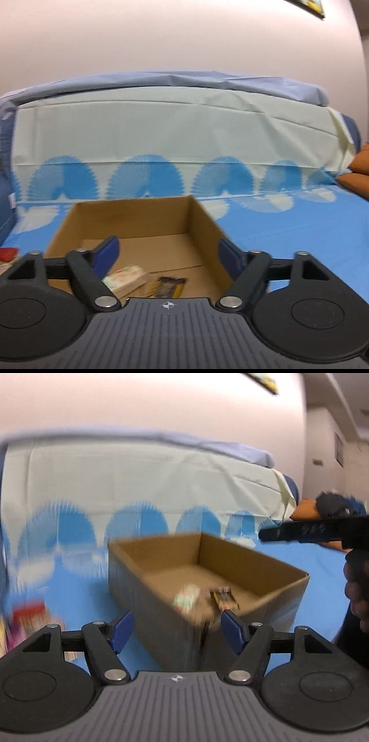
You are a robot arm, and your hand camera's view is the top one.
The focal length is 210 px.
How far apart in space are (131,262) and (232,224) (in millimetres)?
333

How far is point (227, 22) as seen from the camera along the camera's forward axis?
0.832 meters

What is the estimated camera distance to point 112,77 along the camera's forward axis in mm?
683

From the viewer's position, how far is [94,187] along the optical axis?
0.684 m

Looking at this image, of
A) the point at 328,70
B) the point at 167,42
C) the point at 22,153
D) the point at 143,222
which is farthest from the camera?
the point at 328,70

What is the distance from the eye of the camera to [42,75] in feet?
2.258

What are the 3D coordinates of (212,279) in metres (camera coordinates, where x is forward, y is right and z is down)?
(0.368, 0.054, 0.177)

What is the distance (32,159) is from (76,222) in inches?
15.21

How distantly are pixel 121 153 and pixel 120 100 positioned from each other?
0.193m

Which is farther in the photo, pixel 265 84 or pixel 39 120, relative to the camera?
pixel 265 84

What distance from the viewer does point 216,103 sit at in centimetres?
78.4

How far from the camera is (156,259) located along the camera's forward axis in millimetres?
427

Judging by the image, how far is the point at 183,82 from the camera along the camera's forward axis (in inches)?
29.91

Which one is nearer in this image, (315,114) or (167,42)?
(167,42)

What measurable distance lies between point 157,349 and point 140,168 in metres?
0.708

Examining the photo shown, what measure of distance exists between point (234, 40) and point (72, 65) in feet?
2.546

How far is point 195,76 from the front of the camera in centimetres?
78.7

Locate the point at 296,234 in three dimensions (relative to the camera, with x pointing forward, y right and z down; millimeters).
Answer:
(552, 334, 145)

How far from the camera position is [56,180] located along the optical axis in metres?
0.641

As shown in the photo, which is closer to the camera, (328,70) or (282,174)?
(282,174)

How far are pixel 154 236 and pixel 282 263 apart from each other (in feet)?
1.487

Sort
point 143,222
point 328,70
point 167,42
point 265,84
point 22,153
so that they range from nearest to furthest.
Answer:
point 143,222
point 22,153
point 167,42
point 265,84
point 328,70

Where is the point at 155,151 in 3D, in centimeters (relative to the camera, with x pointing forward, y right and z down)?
(73.5, -10.0, -11.7)
